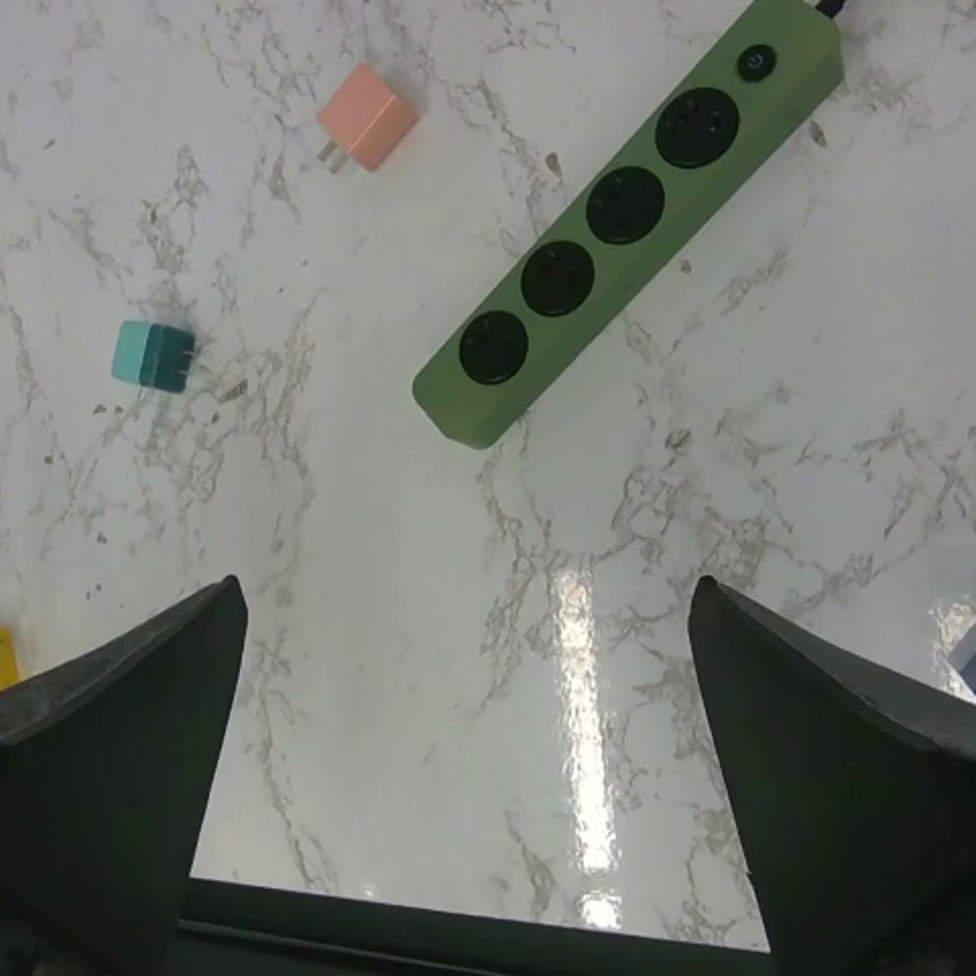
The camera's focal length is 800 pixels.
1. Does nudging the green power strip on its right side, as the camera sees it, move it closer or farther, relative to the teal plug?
Closer
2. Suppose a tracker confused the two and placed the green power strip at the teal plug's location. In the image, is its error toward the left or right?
Left
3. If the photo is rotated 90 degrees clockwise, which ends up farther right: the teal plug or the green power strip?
The green power strip
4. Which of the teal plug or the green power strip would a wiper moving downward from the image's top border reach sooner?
The green power strip
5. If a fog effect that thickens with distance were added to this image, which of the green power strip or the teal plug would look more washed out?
The teal plug
